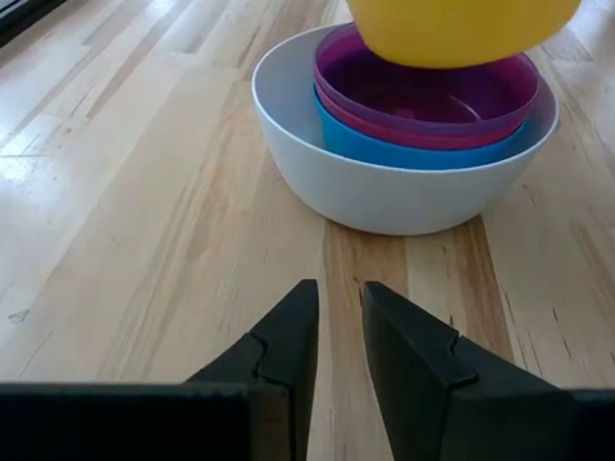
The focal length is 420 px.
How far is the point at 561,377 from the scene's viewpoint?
172mm

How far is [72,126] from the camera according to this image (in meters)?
0.301

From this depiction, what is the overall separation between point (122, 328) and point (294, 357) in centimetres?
15.0

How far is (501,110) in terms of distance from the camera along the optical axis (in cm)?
23.8

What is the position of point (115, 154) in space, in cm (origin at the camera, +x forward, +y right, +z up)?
(27.8, -12.9, 5.1)

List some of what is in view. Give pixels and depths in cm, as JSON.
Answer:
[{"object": "white bowl", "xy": [405, 199], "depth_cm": 18.6}, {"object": "blue bowl", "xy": [399, 151], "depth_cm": 19.5}, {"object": "purple bowl", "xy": [431, 94], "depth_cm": 27.4}, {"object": "red bowl", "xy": [454, 140], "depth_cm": 18.9}]

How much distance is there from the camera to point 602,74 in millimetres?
351

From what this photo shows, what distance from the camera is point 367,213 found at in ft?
0.664

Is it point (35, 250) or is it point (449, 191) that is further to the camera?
point (35, 250)

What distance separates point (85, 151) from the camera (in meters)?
0.280

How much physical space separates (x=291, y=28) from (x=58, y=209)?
0.950 feet

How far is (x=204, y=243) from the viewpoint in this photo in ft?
0.731

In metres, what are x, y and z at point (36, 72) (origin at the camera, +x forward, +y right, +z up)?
(0.358, -0.236, 0.138)

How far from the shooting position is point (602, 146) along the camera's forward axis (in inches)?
11.10

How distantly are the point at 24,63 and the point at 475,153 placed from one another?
1.289ft

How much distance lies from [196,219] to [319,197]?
0.243 feet

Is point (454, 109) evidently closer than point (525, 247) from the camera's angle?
No

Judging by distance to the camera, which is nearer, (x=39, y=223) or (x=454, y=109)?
(x=39, y=223)
